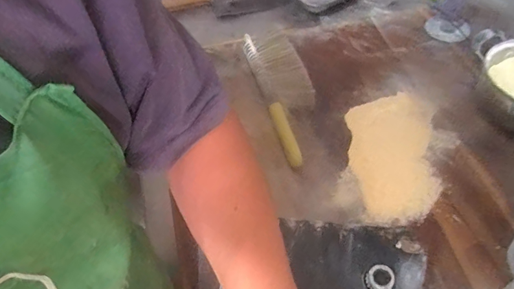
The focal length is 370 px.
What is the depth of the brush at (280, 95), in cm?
62.5
